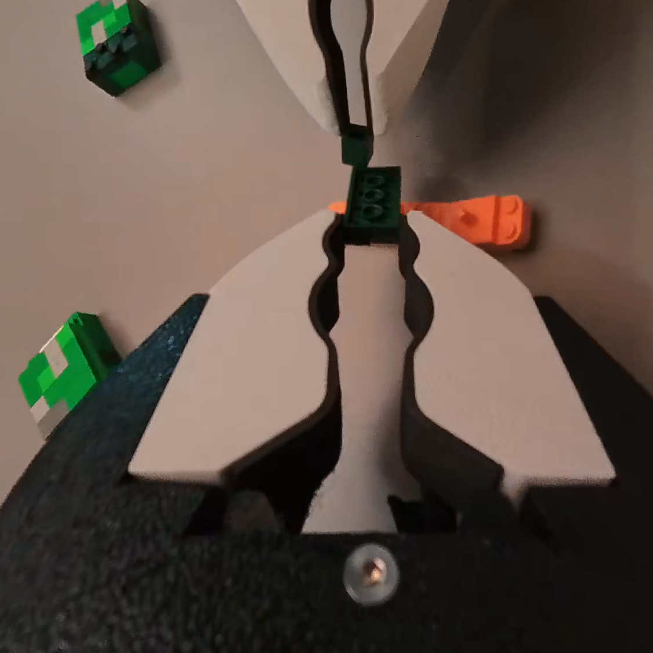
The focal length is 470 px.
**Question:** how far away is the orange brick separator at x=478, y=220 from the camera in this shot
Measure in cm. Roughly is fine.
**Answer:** 14 cm.

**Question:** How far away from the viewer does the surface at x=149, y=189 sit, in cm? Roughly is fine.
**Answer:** 22 cm.

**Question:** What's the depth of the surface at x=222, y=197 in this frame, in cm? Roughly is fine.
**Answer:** 20 cm.

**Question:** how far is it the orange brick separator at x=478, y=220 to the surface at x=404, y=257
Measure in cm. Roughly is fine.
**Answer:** 4 cm.

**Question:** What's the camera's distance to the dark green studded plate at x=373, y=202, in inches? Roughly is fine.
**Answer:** 5 in.

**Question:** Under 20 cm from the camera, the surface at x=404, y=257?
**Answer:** Yes.

